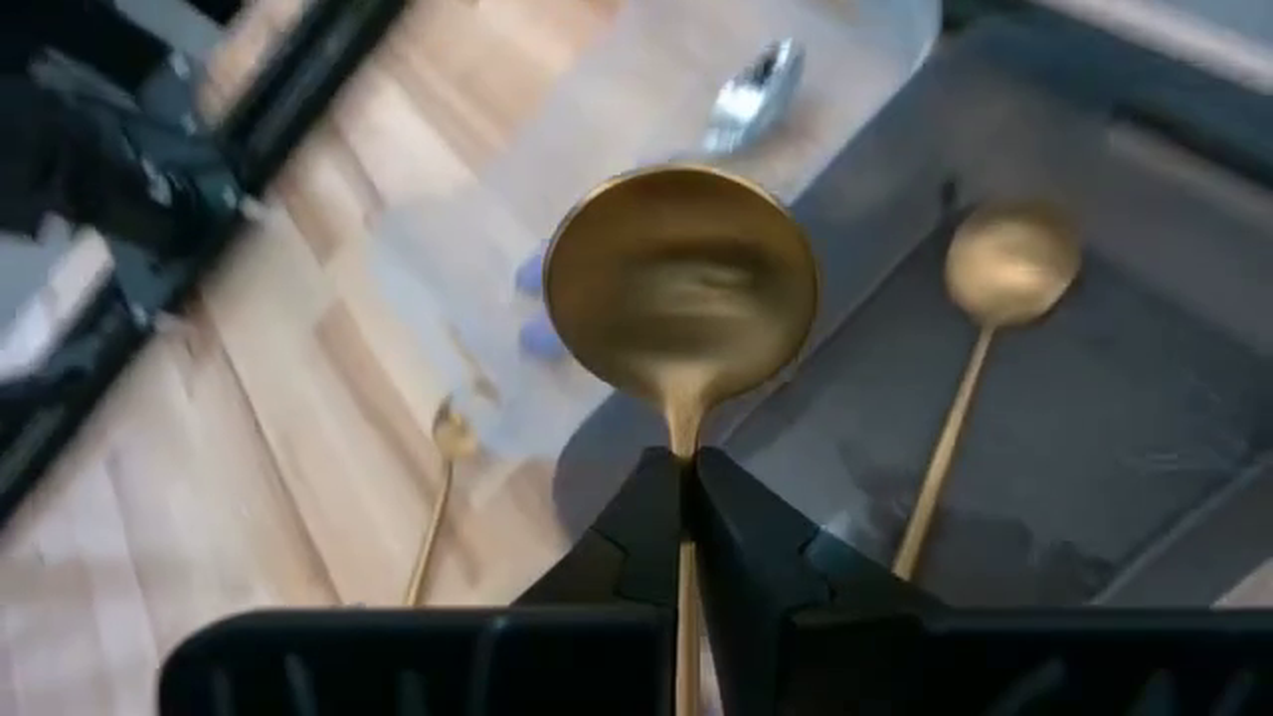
**Question:** Quick check: the gold spoon @ (679,265) wider than 0.6 inches? Answer in JSON.
**Answer:** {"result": true}

**Question:** Range to the gold spoon @ (679,265)? I need it in inches. No need to be exact. Answer in JSON.
**Answer:** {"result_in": 4}

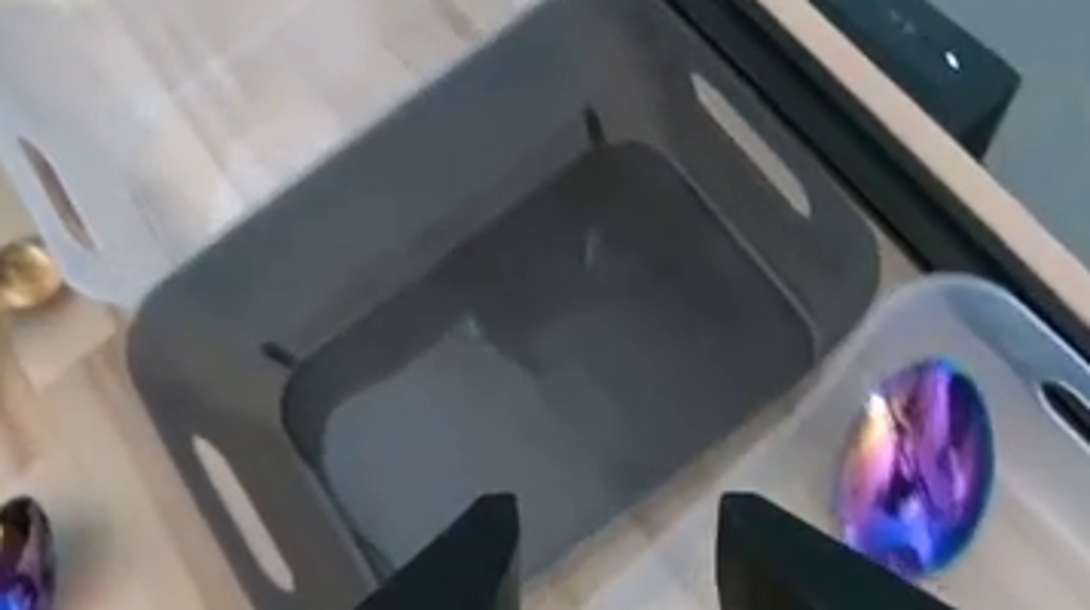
**Question:** Quick check: the dark grey plastic bin wider than 3 inches? Answer in JSON.
**Answer:** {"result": true}

**Question:** Range to the dark grey plastic bin? I need it in inches. No need to be exact. Answer in JSON.
**Answer:** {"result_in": 14}

